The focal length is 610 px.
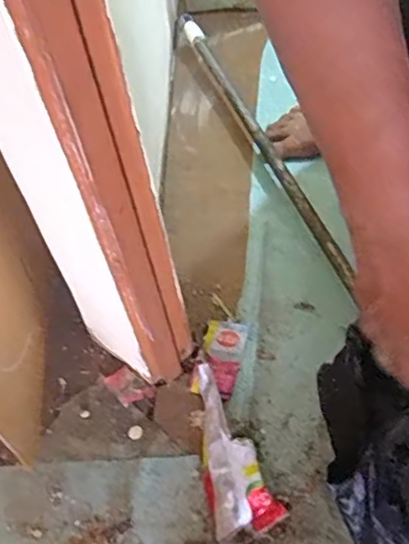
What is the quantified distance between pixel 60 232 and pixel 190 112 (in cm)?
45.1

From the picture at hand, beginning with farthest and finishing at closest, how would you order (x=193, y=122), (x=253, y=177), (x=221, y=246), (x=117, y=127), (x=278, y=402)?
(x=193, y=122) > (x=253, y=177) > (x=221, y=246) > (x=278, y=402) > (x=117, y=127)

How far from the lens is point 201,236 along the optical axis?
0.76 m

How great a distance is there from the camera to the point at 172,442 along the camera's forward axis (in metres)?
0.62

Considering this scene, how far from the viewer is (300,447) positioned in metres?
0.60

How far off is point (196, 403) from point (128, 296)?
0.18 meters

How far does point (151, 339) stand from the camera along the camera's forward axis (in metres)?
0.57

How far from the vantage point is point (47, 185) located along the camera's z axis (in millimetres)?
502

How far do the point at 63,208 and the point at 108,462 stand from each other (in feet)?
0.86

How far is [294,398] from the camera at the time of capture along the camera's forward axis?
25.00 inches

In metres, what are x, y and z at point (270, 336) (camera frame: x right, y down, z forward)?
(0.074, 0.073, 0.680)

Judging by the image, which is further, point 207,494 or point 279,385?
point 279,385

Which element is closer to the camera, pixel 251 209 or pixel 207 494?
pixel 207 494

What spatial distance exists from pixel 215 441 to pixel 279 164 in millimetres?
390

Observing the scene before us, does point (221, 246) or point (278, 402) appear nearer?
point (278, 402)

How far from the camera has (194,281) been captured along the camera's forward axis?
2.374ft

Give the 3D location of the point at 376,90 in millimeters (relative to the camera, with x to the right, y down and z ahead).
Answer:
(92, -97, 321)

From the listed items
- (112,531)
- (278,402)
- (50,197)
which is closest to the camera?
(50,197)

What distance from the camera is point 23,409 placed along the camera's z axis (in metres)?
0.59

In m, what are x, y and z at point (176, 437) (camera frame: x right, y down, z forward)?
(-0.028, 0.170, 0.621)

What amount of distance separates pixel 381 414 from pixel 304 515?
18.2cm

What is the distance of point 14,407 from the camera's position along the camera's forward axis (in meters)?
0.56

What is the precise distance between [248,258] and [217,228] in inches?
2.39
